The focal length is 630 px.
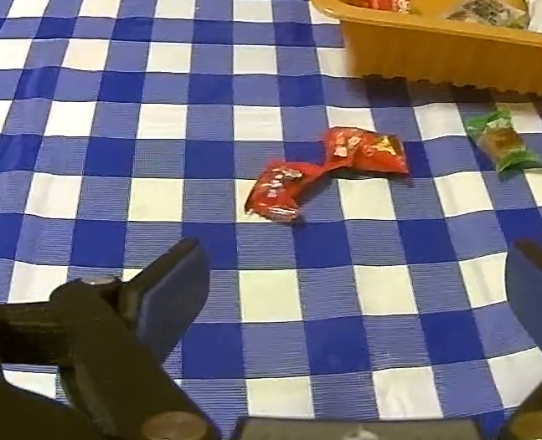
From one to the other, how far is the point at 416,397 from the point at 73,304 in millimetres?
200

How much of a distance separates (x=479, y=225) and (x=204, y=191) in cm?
14.4

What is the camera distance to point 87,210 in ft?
1.016

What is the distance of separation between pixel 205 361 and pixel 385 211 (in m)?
0.123

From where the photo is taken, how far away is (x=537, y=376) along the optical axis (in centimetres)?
26.4

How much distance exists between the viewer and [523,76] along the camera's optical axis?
1.171 ft

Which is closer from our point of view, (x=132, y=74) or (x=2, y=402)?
(x=2, y=402)

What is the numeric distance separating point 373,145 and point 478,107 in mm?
90

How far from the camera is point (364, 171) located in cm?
33.7

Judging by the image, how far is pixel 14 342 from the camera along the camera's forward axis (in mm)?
92

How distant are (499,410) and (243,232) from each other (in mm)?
148

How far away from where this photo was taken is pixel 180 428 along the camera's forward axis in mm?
67

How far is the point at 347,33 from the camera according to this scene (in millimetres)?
346

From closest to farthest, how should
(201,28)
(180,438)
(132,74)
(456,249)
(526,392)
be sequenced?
(180,438)
(526,392)
(456,249)
(132,74)
(201,28)

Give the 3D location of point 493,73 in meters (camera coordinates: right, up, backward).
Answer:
(0.135, 0.088, -0.356)

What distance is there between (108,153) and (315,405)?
0.172m

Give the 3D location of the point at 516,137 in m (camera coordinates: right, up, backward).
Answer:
(0.139, 0.044, -0.335)

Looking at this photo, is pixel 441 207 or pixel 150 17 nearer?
pixel 441 207

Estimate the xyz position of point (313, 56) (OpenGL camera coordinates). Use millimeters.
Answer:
(27, 105, -391)

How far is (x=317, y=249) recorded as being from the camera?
0.306m

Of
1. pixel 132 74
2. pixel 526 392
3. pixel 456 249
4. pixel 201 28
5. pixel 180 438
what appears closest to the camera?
pixel 180 438

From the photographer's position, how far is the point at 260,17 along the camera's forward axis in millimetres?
412

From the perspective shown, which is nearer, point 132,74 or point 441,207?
point 441,207
